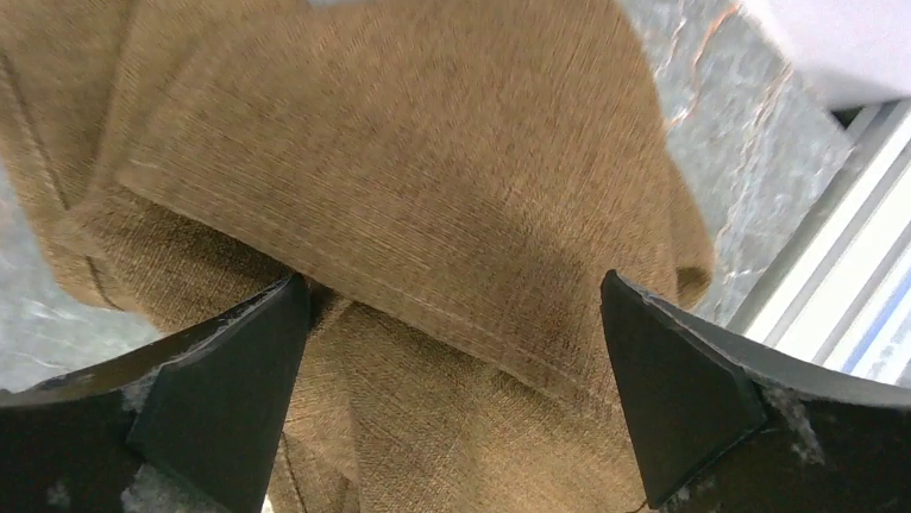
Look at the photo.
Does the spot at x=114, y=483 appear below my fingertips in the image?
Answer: Yes.
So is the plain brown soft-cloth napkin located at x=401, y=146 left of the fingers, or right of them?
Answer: Left, that's it.
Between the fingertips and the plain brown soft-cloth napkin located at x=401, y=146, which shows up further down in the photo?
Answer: In the photo, the fingertips appear further down.
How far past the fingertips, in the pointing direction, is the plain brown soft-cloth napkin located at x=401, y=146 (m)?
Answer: About 0.032 meters, forward only.
